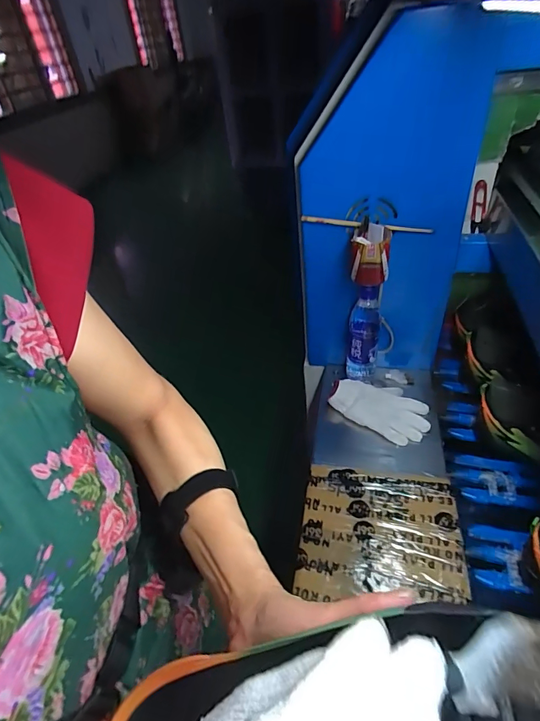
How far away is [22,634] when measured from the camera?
7.57 inches

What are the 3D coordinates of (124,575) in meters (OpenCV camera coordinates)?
(-0.105, 0.156, 0.294)

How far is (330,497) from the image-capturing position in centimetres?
69.0

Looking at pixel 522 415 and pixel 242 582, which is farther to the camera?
pixel 522 415

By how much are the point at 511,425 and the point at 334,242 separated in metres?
0.455

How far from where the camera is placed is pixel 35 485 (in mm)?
207

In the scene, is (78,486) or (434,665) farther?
(78,486)

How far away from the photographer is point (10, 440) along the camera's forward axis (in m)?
0.202

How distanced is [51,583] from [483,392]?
743 mm

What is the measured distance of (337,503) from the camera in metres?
0.681

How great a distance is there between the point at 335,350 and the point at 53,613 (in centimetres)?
75.9

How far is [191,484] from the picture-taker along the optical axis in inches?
14.30

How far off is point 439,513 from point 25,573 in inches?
24.31

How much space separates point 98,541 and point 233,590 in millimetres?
117

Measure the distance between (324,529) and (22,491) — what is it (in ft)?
1.768

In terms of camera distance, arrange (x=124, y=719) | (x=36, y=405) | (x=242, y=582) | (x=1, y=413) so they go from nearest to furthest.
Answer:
1. (x=1, y=413)
2. (x=36, y=405)
3. (x=124, y=719)
4. (x=242, y=582)

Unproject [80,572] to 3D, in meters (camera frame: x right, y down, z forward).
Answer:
(-0.104, 0.116, 0.222)

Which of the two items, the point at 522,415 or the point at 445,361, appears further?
the point at 445,361

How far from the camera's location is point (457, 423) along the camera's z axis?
2.705 ft

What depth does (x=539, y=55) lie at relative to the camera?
529 mm

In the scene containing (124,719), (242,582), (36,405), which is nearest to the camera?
(36,405)

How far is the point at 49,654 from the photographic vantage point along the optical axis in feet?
0.690

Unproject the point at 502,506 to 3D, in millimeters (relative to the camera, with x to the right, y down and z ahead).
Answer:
(396, 248, 694)
